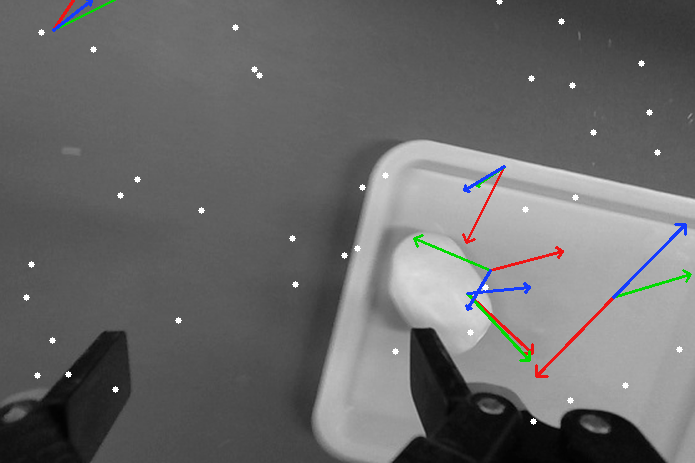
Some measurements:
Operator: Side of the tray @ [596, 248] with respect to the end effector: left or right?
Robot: right
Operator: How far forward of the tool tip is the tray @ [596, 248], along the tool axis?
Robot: 21.0 centimeters
